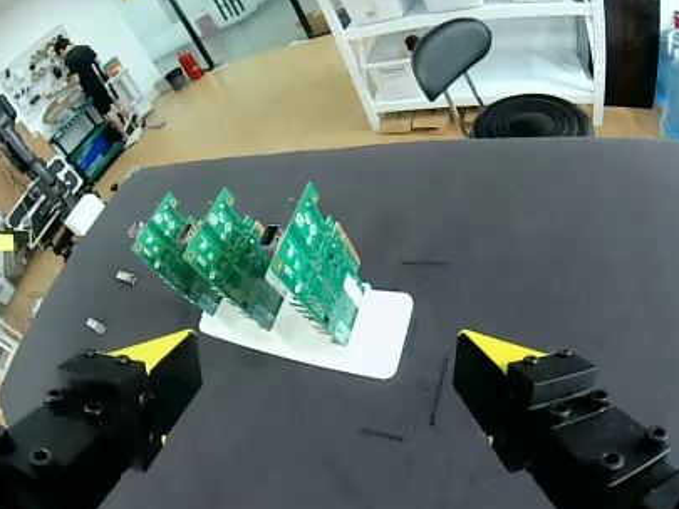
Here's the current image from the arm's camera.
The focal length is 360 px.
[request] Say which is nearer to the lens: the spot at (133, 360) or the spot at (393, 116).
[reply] The spot at (133, 360)
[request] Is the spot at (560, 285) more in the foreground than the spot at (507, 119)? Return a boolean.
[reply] True
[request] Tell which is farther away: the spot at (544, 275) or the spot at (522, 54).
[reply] The spot at (522, 54)
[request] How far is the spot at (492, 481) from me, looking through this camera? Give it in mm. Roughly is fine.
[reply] 191 mm
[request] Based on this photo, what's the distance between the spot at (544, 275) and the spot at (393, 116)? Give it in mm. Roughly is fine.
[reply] 1600 mm
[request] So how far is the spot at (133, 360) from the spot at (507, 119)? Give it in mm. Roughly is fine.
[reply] 872 mm
